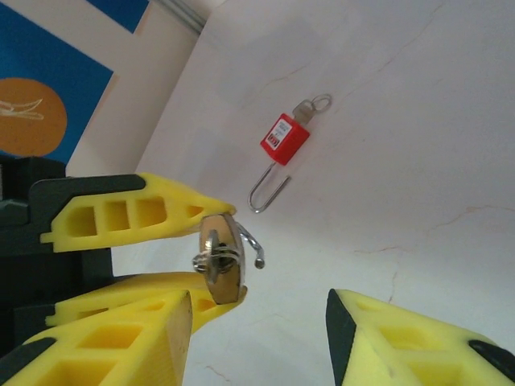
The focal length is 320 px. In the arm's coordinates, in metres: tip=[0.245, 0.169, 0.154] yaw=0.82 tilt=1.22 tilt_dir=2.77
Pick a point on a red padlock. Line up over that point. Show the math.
Red padlock: pixel (284, 138)
Going straight down, the gripper lands at: (438, 354)
Offset right in the picture ≈ -0.084 m
Offset up in the picture ≈ 0.207 m
Picture right, in the arm's axes = (cos(yaw), sin(yaw)) = (cos(0.82), sin(0.82)) = (0.682, 0.731)
Picture up, in the arm's axes = (-sin(yaw), cos(yaw)) = (-0.731, 0.682)
Move = offset right · picture right + offset up · picture up = -0.084 · (0.682, 0.731) + 0.207 · (-0.731, 0.682) = (-0.209, 0.080) m
Goal = tip + move = (0.245, 0.169) + (-0.209, 0.080) = (0.036, 0.249) m
Length of the move = √((-0.209)² + 0.080²) = 0.224 m
Lined up before the move (within 0.02 m)? 0.224 ≥ 0.02, so no
